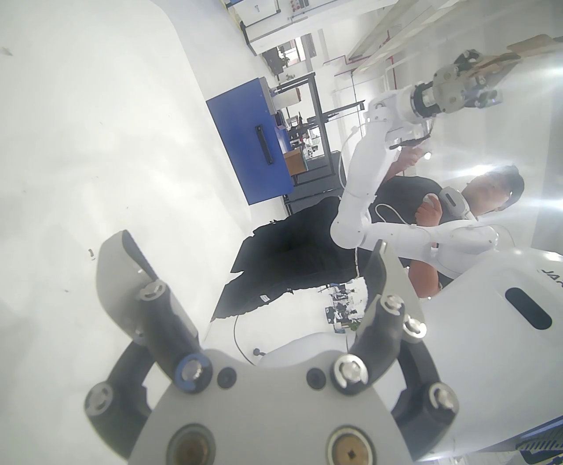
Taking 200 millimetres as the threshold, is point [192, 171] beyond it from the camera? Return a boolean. True
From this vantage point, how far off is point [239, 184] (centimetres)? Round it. About 68 centimetres.
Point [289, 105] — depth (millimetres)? About 1141 millimetres.
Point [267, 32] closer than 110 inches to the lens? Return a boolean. False
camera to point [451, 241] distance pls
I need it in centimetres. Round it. About 48 centimetres.
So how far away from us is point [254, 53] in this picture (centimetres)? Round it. About 569 centimetres.
